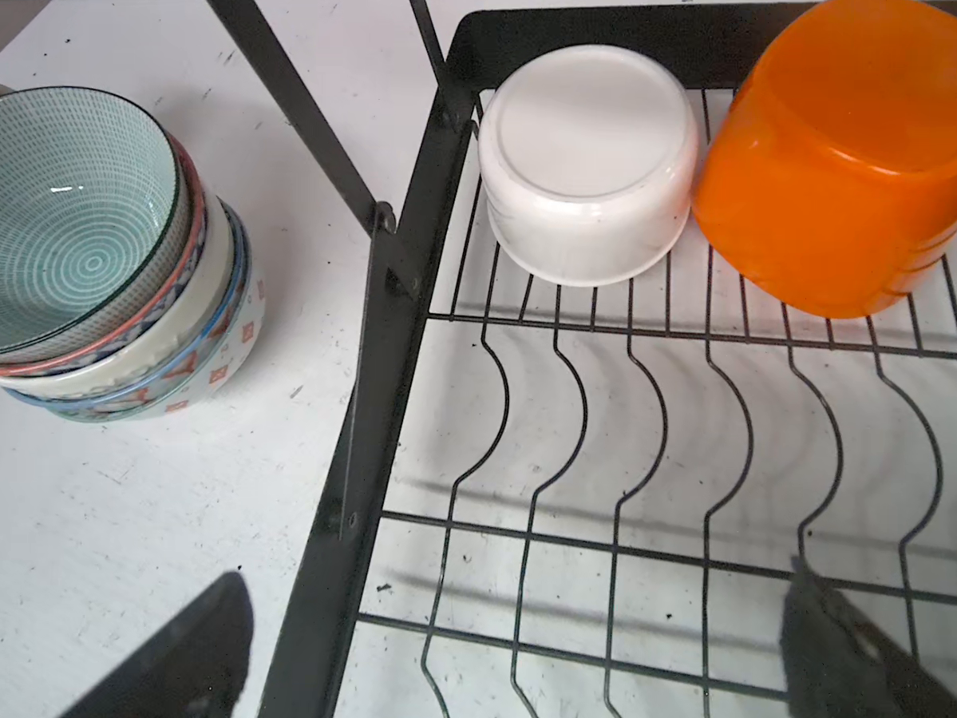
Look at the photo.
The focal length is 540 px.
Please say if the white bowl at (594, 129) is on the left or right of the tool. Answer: right
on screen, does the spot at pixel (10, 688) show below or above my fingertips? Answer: below
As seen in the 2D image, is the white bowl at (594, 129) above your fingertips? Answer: yes
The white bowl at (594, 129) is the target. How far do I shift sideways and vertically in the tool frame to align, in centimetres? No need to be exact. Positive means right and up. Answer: [4, 4]
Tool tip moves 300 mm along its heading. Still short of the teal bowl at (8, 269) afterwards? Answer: no
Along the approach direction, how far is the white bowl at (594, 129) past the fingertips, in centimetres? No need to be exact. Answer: 19
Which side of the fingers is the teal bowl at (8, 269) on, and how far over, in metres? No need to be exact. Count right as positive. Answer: -0.23
